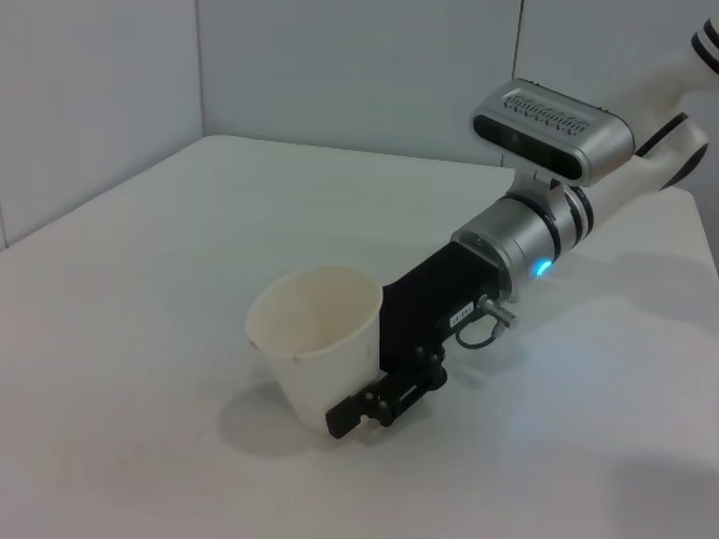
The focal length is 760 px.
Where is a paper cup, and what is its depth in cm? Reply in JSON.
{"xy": [316, 337], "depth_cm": 44.6}
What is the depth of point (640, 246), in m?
0.708
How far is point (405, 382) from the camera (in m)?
0.425
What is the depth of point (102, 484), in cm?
39.9
